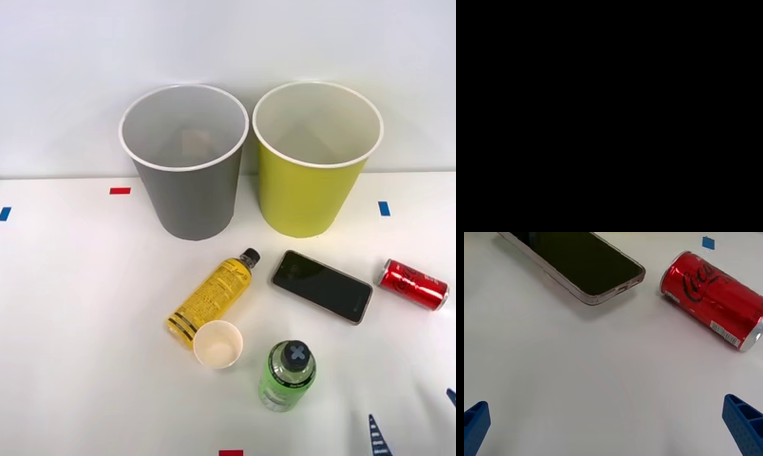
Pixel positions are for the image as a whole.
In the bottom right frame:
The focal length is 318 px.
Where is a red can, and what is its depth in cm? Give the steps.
Position in the image: (718, 299)
Opposite edges: (700, 322), (732, 277)
Span in pixels = √((732 − 700)² + (322 − 277)²) = 55 px
Real span ≈ 5.2 cm
Depth = focal length × real span / span in pixels = 318 × 5.2 / 55 = 30.1 cm
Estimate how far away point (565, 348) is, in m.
0.263
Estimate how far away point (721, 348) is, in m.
0.306
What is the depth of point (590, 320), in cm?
29.5
